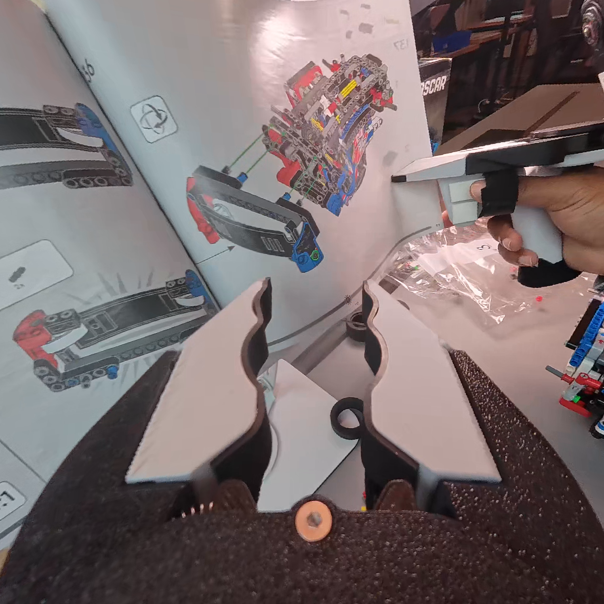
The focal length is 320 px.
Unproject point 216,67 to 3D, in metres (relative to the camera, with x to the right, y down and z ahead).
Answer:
(-0.045, -0.125, 0.180)

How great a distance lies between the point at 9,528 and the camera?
0.465 ft

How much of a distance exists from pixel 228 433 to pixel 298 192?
0.556 ft

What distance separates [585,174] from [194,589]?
30.7cm

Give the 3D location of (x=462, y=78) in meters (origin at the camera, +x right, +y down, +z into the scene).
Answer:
(1.806, -2.493, 3.570)

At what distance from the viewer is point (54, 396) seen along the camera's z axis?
146 millimetres

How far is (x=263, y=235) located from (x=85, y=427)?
131 millimetres

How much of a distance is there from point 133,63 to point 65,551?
0.190m

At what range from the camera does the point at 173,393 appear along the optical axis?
8.1 cm

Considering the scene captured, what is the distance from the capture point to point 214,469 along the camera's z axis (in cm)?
6.3

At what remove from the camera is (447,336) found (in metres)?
0.402

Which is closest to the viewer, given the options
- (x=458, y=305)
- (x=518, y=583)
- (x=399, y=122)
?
(x=518, y=583)

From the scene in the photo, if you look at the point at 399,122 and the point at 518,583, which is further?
the point at 399,122

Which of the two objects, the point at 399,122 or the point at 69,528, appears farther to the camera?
the point at 399,122

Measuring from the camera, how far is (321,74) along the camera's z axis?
220 millimetres

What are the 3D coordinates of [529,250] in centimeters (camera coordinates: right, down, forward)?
(19.4, -4.4, 26.1)

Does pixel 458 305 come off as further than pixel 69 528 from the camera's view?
Yes

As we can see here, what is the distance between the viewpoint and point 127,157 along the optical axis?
167 millimetres

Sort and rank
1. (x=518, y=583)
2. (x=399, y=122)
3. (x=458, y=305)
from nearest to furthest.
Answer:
(x=518, y=583) < (x=399, y=122) < (x=458, y=305)

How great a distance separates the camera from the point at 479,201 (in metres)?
0.251

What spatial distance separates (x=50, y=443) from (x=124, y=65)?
0.174 meters

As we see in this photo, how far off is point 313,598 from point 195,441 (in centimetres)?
3.8

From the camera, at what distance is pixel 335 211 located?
0.734 feet
